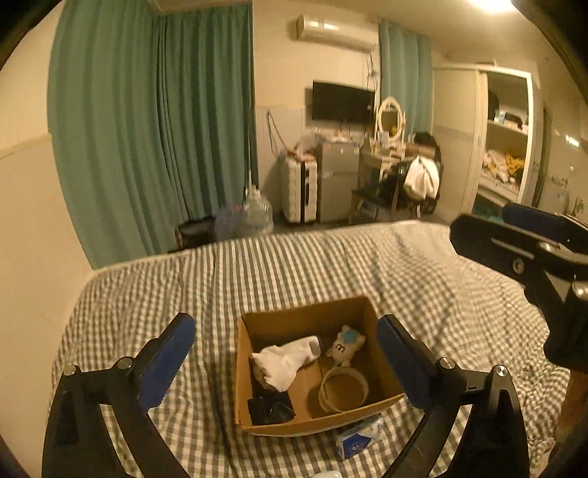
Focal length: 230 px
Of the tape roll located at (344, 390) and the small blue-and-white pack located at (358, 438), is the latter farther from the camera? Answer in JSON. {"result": false}
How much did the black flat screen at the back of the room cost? The photo can't show what the screen cost, so I can't tell.
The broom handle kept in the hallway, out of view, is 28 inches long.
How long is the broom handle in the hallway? 28 inches
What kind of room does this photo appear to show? It appears to be a bedroom.
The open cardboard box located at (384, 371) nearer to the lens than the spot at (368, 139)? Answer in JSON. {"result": true}
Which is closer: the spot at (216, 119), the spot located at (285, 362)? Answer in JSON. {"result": "spot located at (285, 362)"}
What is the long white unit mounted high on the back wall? An air conditioner
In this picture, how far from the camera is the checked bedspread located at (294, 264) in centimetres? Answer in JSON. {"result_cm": 54.2}
